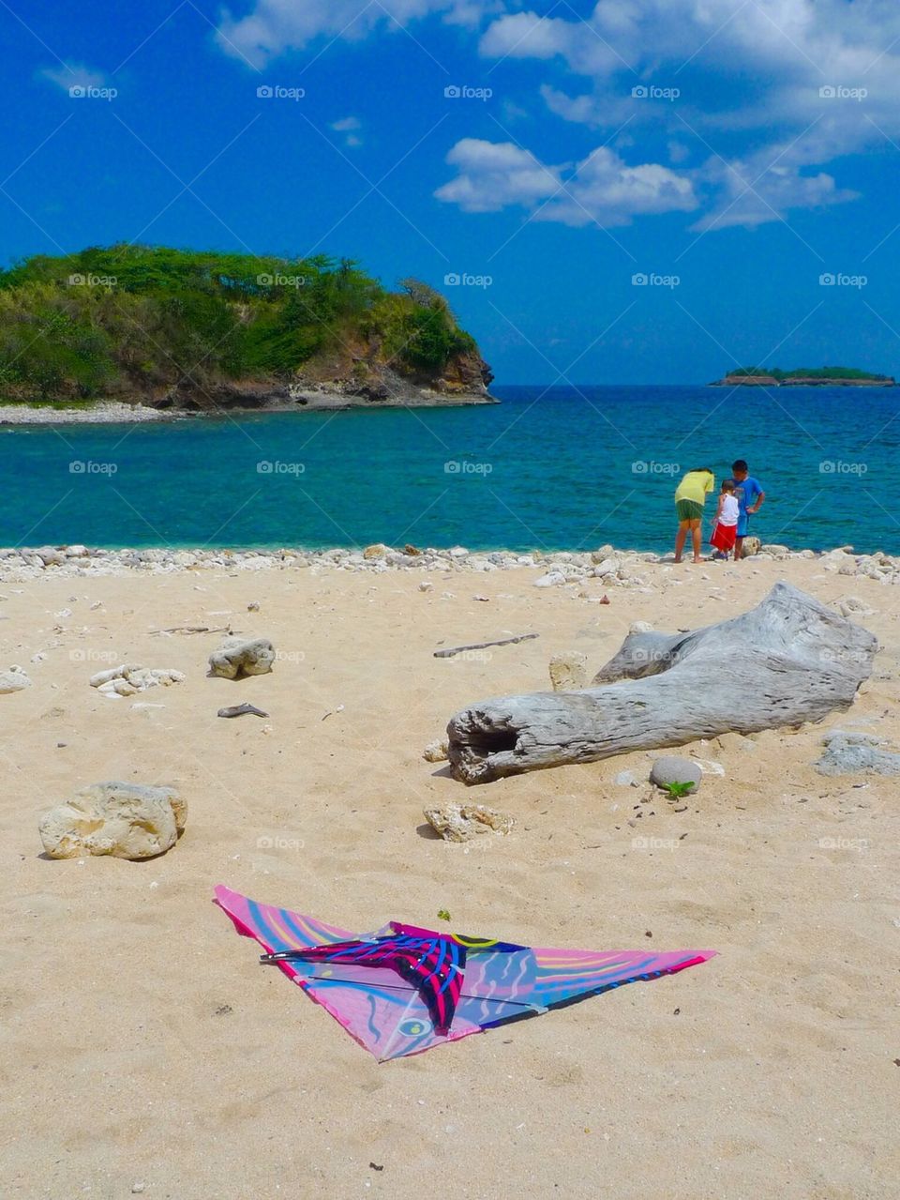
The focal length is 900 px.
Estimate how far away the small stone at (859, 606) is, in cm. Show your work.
Endpoints: (840, 610), (874, 610)
True size ≈ 35.0 cm
Apparent size = 874 − 840 = 34 px
Distance = focal length × true size / apparent size = 900 × 35.0 / 34 = 926.5 cm
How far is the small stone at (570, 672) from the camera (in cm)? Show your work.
Endpoints: (548, 671), (587, 671)
True size ≈ 28.8 cm
Apparent size = 587 − 548 = 39 px
Distance = focal length × true size / apparent size = 900 × 28.8 / 39 = 664.6 cm
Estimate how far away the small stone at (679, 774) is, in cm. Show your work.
Endpoints: (649, 771), (702, 778)
True size ≈ 30.2 cm
Apparent size = √((702 − 649)² + (778 − 771)²) = 53 px
Distance = focal length × true size / apparent size = 900 × 30.2 / 53 = 512.8 cm
